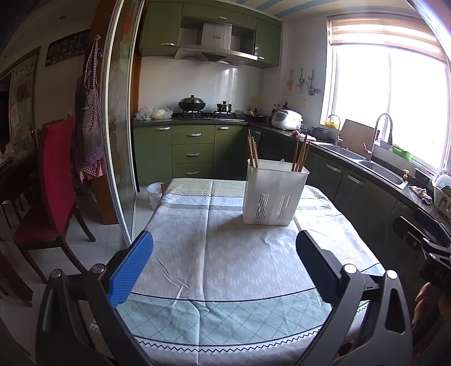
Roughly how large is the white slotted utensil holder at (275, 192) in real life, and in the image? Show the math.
Actual size ≈ 16.5 cm
Edge pixels: (272, 224), (278, 161)
Apparent size = √((278 - 272)² + (224 - 161)²) = 63 px
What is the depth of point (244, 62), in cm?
182.1
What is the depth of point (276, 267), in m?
0.318
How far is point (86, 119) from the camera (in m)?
0.766
